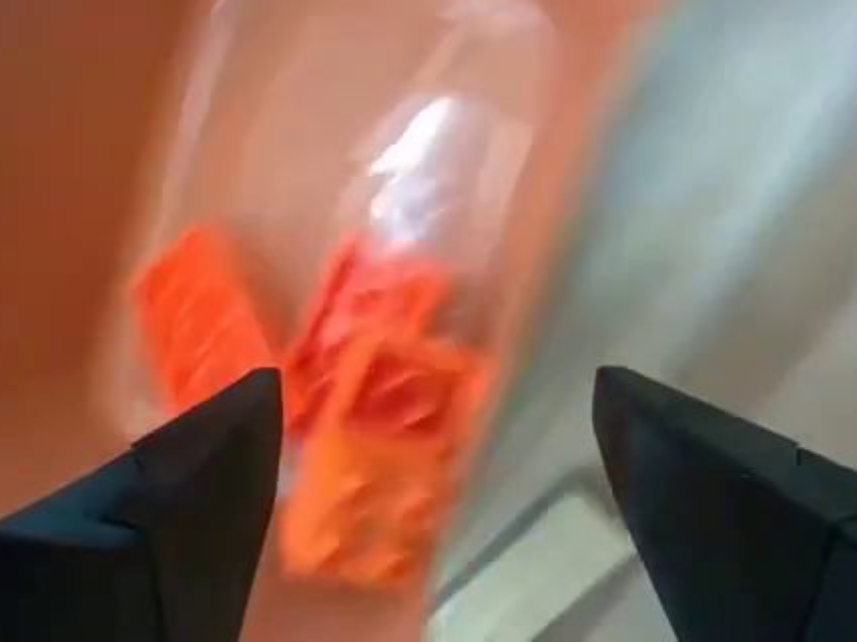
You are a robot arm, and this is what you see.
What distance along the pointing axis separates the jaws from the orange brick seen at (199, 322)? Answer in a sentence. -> Counting only the direction the gripper points, the orange brick seen at (199, 322) is ahead of the jaw tips by 2.8 inches.
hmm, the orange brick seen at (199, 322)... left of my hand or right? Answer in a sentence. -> To line up with the orange brick seen at (199, 322), the gripper must shift left.
